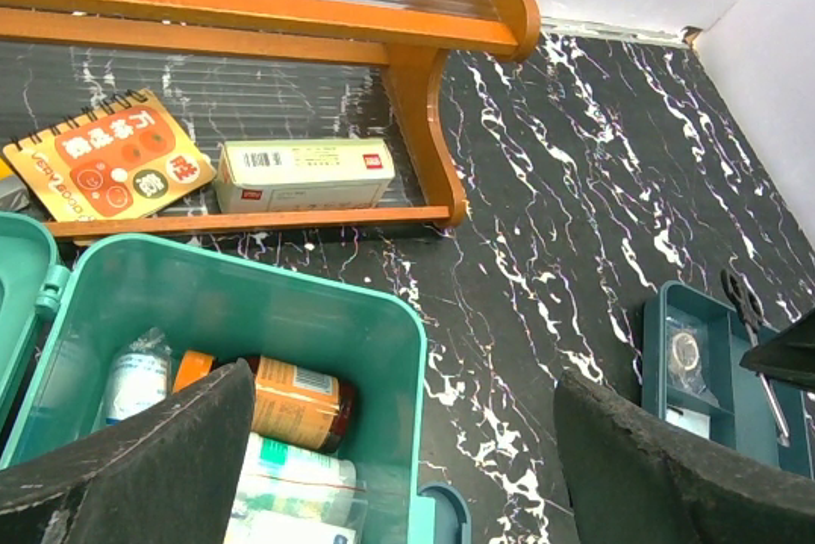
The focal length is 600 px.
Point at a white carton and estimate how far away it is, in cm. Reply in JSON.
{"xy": [332, 171], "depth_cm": 39.7}
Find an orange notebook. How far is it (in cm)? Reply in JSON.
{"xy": [117, 161], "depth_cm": 38.8}
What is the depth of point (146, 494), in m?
0.091
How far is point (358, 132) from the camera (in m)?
0.500
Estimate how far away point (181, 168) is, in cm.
40.7
